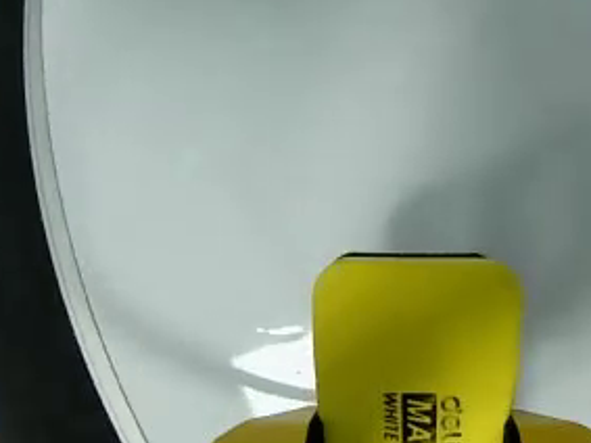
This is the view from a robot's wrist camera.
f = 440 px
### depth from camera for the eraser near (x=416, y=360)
The eraser near (x=416, y=360) sits about 8.9cm away.

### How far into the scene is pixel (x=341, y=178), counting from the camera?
About 16.5cm.

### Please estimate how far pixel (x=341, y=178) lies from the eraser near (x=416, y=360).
They're about 8.9cm apart.

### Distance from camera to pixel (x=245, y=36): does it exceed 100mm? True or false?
True

